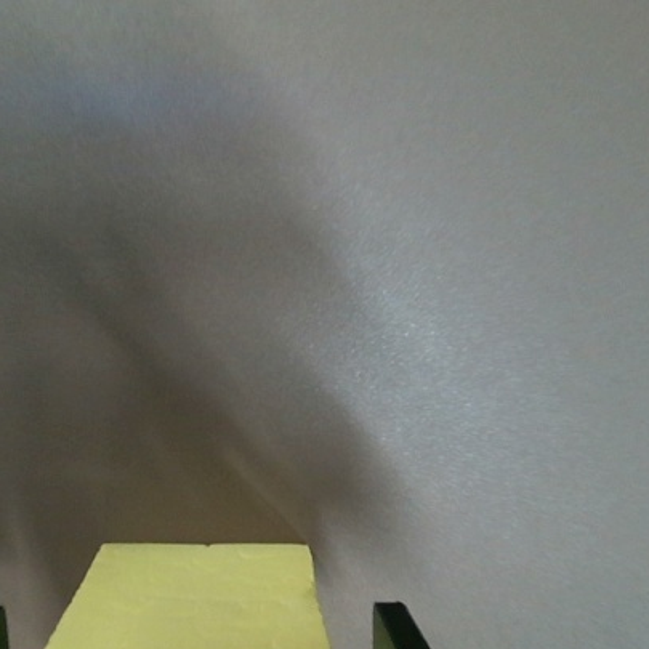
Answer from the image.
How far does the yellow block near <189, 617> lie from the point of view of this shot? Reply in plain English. 144 mm or so.
